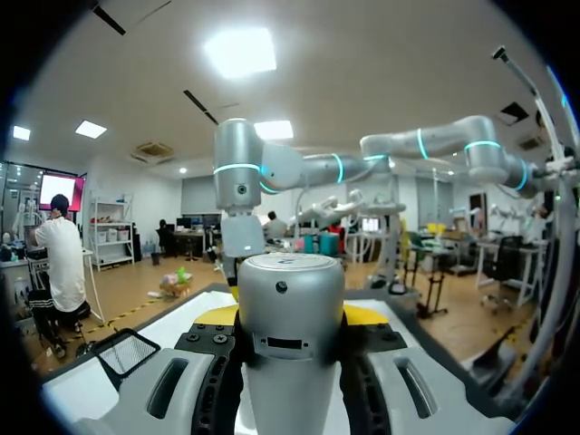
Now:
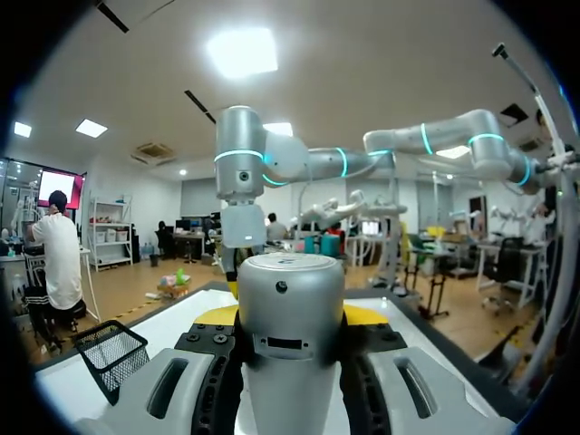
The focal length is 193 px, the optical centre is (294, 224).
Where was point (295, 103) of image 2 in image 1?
[295, 102]
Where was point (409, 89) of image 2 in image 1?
[408, 87]
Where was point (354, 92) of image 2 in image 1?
[353, 90]
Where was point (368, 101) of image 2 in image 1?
[367, 99]
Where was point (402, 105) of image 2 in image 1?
[402, 103]
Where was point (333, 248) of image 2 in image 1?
[333, 247]
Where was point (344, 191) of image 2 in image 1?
[344, 187]
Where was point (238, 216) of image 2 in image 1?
[237, 226]
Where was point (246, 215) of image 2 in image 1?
[244, 226]
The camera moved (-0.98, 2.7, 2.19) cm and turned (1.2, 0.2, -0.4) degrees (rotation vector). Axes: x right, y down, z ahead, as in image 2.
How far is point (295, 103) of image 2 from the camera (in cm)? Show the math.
In image 1: (295, 102)
Lens distortion: too large to triangulate
Depth ≈ 227.5 cm
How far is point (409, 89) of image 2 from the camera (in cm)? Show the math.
In image 1: (408, 87)
Lens distortion: too large to triangulate
Depth ≈ 158.7 cm
